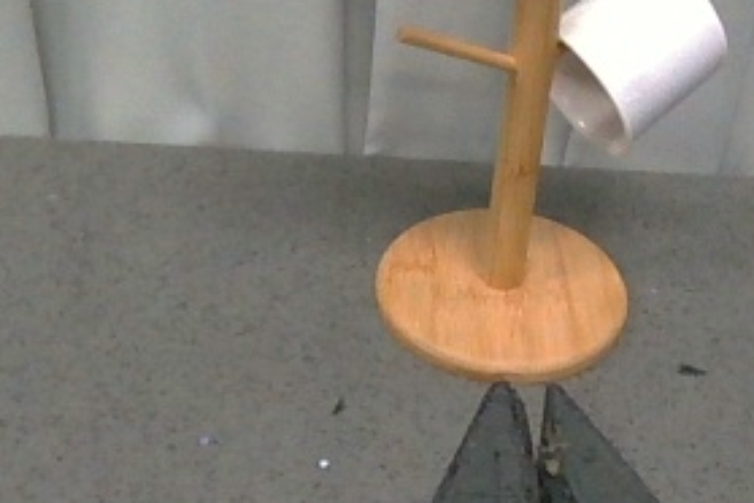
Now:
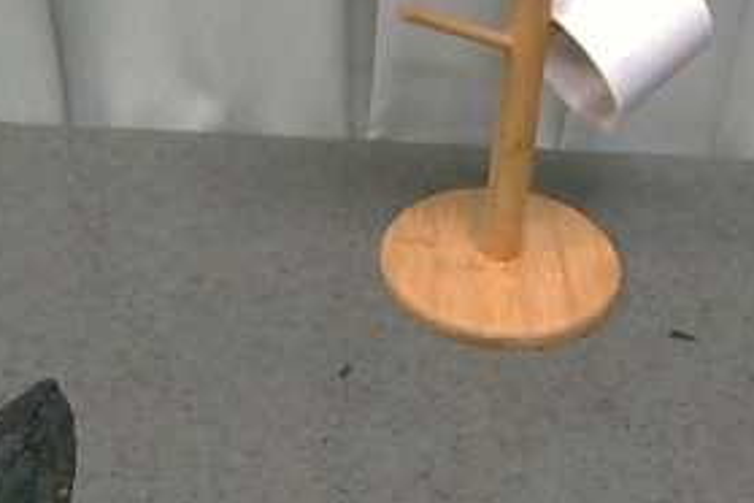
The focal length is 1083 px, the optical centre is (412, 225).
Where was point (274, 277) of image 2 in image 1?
[264, 304]
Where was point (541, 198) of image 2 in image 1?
[545, 221]
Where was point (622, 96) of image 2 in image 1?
[632, 119]
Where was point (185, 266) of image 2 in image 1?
[171, 292]
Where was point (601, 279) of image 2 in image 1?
[607, 309]
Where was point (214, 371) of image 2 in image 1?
[200, 408]
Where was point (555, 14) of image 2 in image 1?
[562, 34]
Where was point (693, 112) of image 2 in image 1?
[702, 129]
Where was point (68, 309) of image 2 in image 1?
[48, 339]
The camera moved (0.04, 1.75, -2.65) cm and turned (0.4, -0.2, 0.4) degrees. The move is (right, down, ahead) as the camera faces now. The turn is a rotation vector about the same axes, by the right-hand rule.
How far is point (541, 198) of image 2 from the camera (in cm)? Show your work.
In image 1: (545, 221)
Lens distortion: small
Corrected for the turn = (545, 221) rotated by (-0.4, 0.2, -0.4) degrees = (549, 228)
Shift in y = 228 - 198 = 30 px
Pixels from centre = 228 - 225 = 3 px
Depth = (focal length * move down - pixels from centre * move ahead) / shift = (1083 * 1.75 - 3 * (-2.65)) / 30 = (1895.25 - (-7.95)) / 30 = 1903.2 / 30 = 63.4 cm
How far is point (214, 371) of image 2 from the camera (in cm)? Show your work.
In image 1: (200, 408)
Lens distortion: small
Corrected for the turn = (200, 408) rotated by (-0.4, 0.2, -0.4) degrees = (205, 417)
Shift in y = 417 - 371 = 46 px
Pixels from centre = 417 - 225 = 192 px
Depth = (focal length * move down - pixels from centre * move ahead) / shift = (1083 * 1.75 - 192 * (-2.65)) / 46 = (1895.25 - (-508.8)) / 46 = 2404.05 / 46 = 52.3 cm
